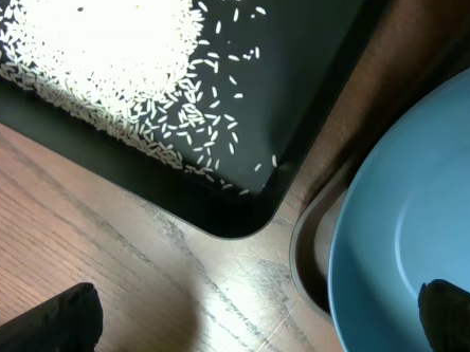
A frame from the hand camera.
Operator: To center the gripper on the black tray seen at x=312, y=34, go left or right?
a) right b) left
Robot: a) right
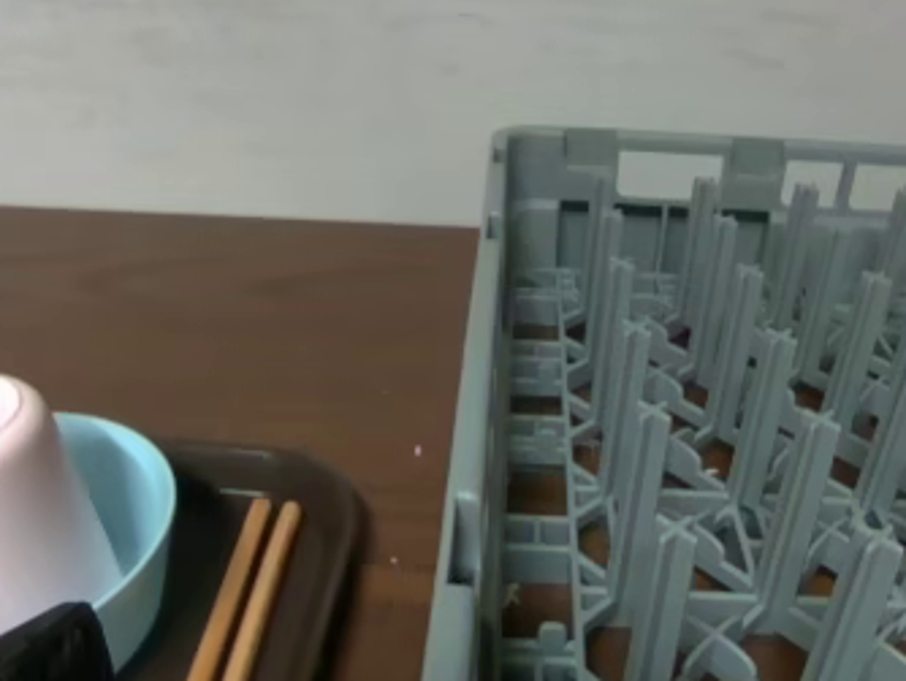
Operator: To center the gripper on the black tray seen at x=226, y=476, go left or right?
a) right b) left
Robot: b) left
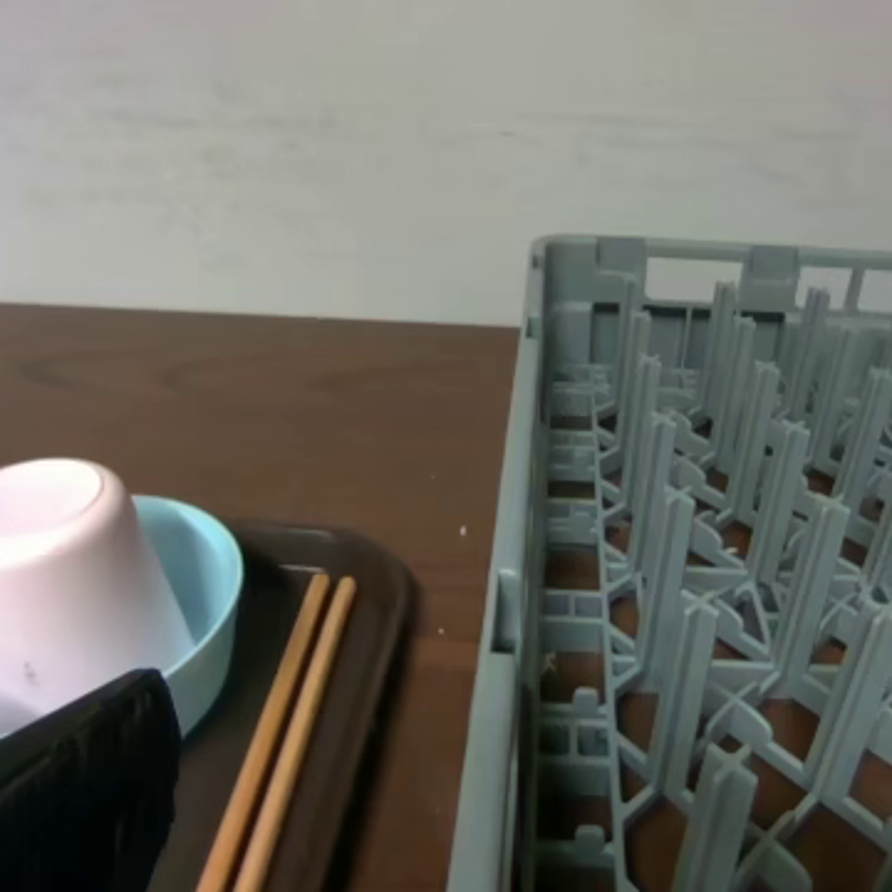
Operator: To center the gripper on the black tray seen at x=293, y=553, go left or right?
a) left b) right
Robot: a) left
